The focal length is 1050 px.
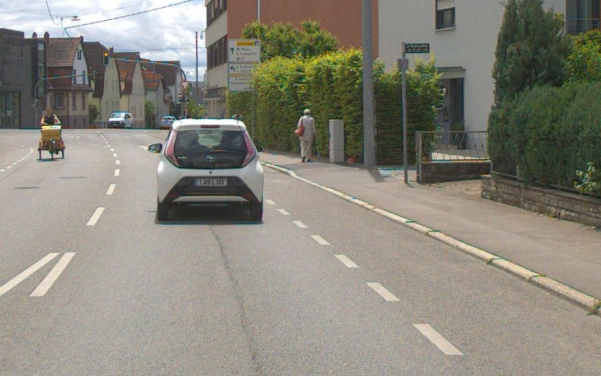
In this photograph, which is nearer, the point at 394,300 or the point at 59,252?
the point at 394,300

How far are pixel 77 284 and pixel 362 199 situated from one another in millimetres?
10478

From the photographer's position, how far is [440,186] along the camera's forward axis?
22047 mm

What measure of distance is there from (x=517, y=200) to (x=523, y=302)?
27.3ft

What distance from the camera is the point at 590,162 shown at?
554 inches

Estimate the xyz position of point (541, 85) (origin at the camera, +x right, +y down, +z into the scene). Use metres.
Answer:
(3.99, -1.63, 17.54)

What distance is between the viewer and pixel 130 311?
8.49 m

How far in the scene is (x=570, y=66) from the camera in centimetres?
1794

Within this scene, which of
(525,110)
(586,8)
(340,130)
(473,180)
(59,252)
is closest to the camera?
(59,252)

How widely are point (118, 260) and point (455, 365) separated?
545 cm

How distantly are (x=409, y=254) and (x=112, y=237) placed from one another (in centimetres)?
393

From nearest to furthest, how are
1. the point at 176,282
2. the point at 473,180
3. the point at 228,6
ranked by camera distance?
the point at 176,282
the point at 473,180
the point at 228,6

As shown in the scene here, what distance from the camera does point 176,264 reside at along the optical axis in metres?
11.2

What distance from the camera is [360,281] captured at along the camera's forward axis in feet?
33.0

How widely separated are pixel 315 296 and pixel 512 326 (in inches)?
73.5

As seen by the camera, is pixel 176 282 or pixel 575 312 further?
pixel 176 282

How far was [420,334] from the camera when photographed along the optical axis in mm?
7484

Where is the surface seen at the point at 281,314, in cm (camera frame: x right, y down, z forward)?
(-15, 95, 837)

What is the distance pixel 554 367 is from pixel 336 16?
58.9 metres

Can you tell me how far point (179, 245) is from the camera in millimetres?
12639

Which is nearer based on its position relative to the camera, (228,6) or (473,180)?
(473,180)

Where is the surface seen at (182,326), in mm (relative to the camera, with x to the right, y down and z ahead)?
(-872, 966, 7805)

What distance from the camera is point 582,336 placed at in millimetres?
7603
